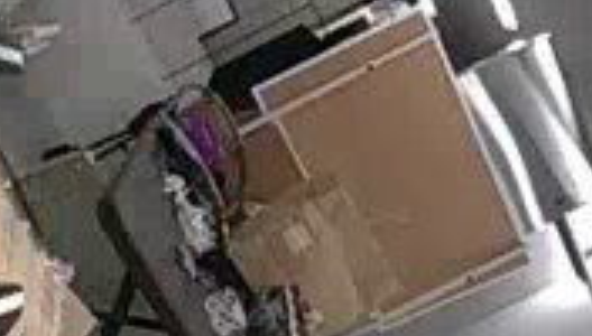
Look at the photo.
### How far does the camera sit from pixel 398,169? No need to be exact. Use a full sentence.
The camera is separated from pixel 398,169 by 142 inches.

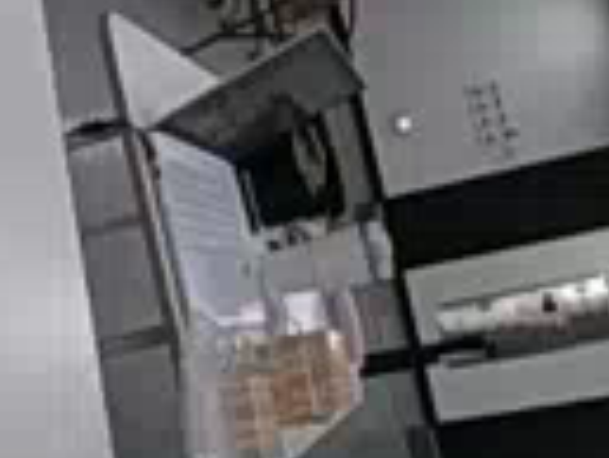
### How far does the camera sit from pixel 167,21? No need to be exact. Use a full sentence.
The camera is separated from pixel 167,21 by 170 inches.

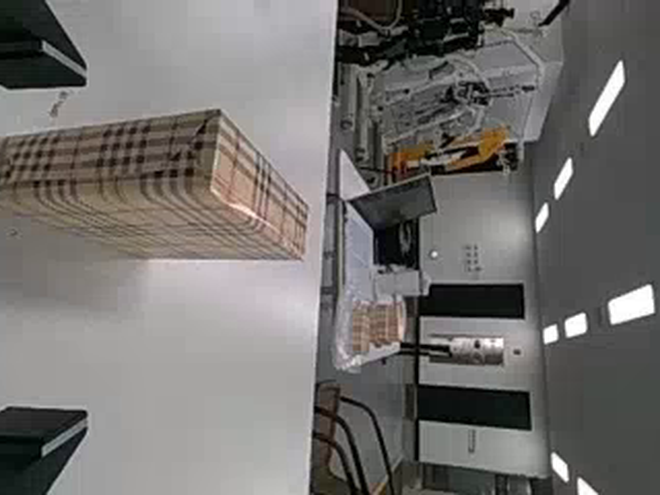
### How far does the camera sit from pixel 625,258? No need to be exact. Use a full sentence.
The camera is separated from pixel 625,258 by 198 inches.

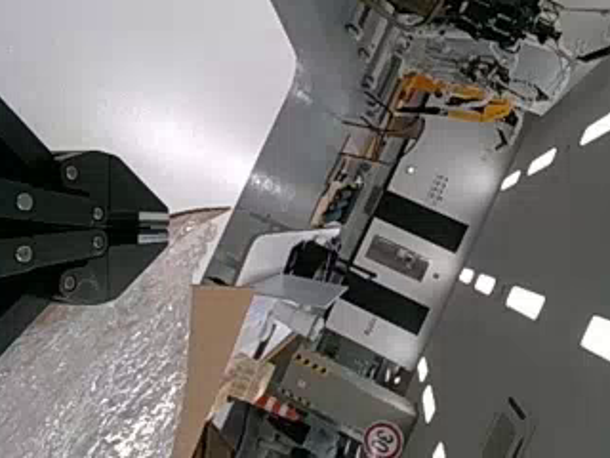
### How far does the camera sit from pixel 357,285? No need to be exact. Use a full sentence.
The camera is separated from pixel 357,285 by 424 inches.

